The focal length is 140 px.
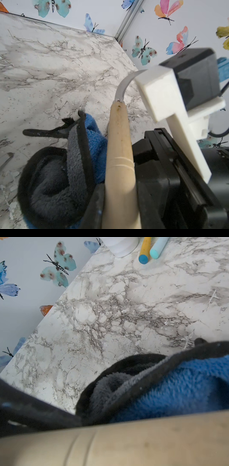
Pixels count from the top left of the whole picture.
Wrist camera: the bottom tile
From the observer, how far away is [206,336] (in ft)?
0.67

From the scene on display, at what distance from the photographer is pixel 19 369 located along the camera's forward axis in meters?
0.50

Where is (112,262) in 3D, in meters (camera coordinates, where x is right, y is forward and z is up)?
(-0.001, 0.476, 0.269)

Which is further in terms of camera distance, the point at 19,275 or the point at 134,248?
the point at 19,275

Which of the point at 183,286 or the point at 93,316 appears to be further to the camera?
the point at 93,316

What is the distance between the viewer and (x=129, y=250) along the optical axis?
438mm

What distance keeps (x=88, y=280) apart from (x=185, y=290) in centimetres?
35.3

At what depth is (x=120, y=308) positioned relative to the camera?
13.98 inches

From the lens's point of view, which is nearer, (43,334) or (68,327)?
(68,327)

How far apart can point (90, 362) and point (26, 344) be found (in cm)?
32.1

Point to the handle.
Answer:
(180,446)

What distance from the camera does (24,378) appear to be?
0.46m

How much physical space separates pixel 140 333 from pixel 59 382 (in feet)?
0.71

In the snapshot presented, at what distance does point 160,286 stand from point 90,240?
473 mm

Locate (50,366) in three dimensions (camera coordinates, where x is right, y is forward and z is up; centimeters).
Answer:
(-15.8, 41.2, -3.6)

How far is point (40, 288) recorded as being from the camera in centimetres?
59.7

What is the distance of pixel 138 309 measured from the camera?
31.8cm

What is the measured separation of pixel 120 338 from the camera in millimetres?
311

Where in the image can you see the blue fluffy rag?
(191, 388)
